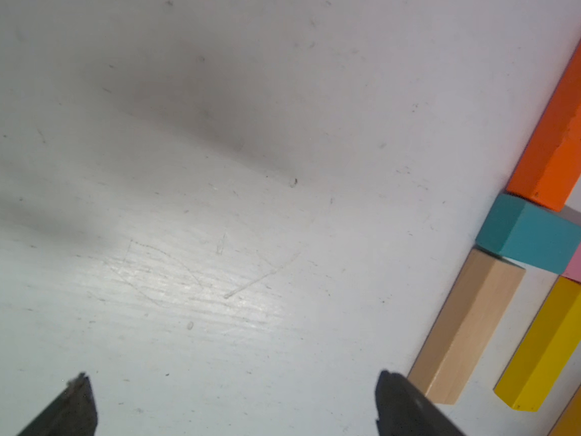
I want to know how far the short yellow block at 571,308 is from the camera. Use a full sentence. The range from the camera to the short yellow block at 571,308 is 0.214 m.
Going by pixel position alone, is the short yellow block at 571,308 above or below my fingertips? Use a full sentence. In the frame, the short yellow block at 571,308 is above the fingertips.
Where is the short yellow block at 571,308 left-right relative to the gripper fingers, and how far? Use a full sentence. The left-right offset of the short yellow block at 571,308 with respect to the end effector is 0.208 m to the right.
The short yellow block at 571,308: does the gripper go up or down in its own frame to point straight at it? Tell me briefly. You'd move down.
